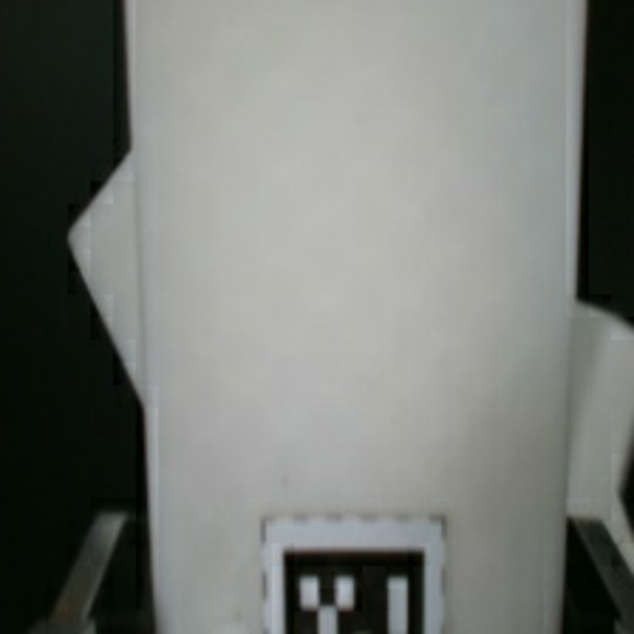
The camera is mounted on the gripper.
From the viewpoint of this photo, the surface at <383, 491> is 2.2 in away.
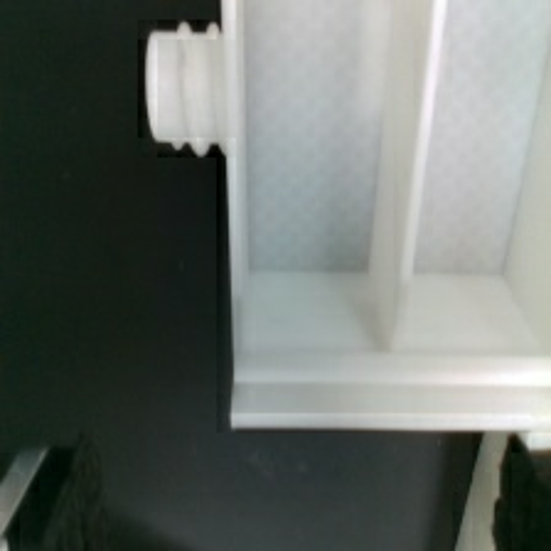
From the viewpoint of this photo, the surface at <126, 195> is 6.9 in away.
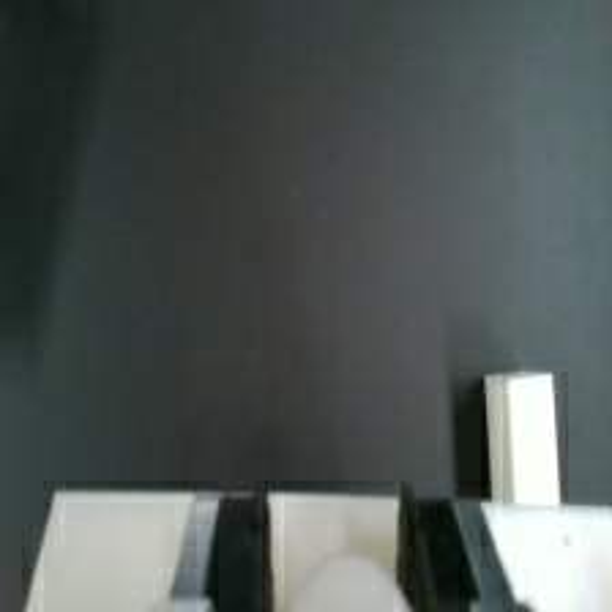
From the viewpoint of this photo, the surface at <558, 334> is 9.0 in away.
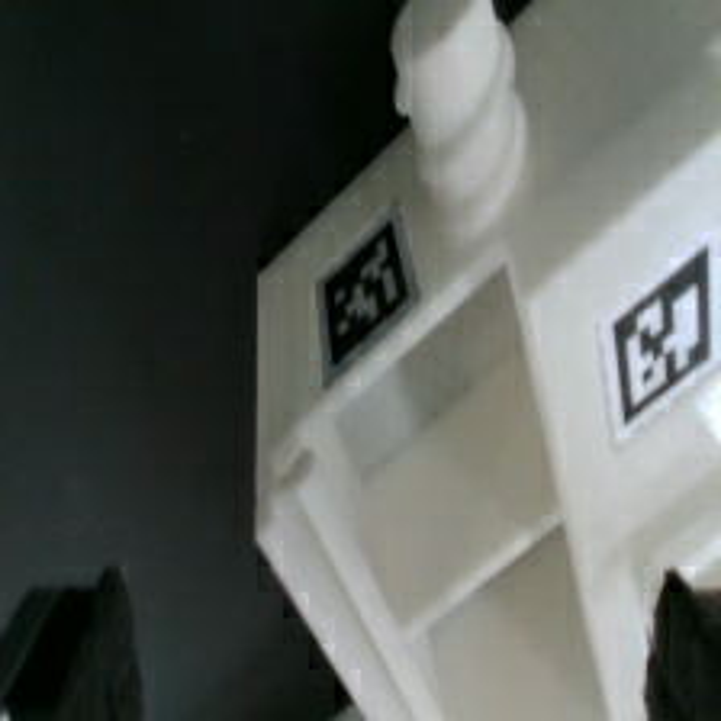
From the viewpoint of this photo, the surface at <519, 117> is 4.3 in away.
